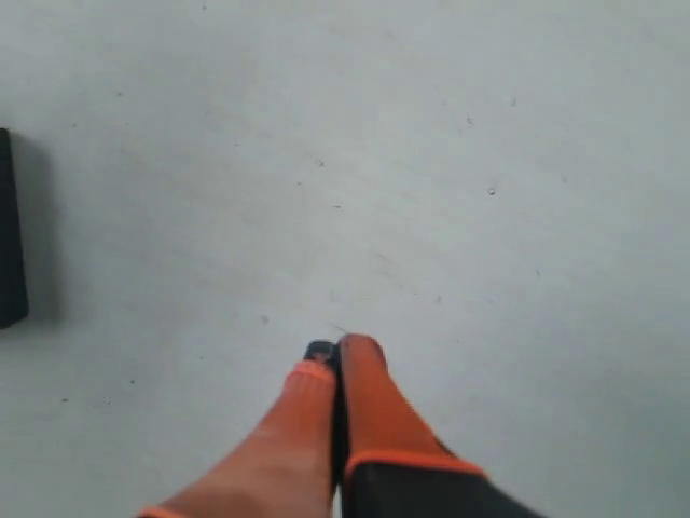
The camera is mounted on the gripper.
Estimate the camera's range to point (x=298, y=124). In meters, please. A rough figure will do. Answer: 0.25
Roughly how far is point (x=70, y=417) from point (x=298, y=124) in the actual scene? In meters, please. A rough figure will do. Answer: 0.17
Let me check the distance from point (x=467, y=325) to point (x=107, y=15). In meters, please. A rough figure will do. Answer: 0.23
